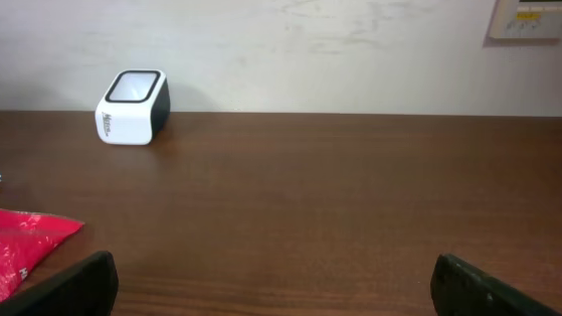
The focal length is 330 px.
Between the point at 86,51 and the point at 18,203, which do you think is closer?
the point at 18,203

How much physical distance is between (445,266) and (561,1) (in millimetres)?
655

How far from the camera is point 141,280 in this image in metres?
0.294

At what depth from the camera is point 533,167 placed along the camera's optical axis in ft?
1.533

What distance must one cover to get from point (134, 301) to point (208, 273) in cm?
6.6

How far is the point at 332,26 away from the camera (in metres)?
0.554

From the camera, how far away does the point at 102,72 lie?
1.978 ft

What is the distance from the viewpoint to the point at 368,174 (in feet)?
1.465

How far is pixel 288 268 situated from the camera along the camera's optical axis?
1.011ft

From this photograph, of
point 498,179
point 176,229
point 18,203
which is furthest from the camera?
point 498,179

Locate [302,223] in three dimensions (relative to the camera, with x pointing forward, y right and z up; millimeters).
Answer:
(361, 23, -72)

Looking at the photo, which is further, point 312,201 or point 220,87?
point 220,87

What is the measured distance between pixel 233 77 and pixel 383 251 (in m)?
0.413

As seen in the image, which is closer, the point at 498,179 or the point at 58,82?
the point at 498,179

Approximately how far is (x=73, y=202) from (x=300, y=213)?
10.78 inches

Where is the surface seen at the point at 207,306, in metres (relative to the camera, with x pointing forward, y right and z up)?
(0.273, -0.061, -0.124)

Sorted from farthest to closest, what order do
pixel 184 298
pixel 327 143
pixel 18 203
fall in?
1. pixel 327 143
2. pixel 18 203
3. pixel 184 298

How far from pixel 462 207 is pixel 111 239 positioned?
395 millimetres

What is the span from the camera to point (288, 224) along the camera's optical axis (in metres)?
0.359

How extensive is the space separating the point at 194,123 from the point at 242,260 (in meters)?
0.337

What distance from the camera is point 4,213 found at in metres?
0.331

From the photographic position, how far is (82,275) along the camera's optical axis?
78mm

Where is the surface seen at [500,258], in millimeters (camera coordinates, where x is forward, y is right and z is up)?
(322, 213, -97)
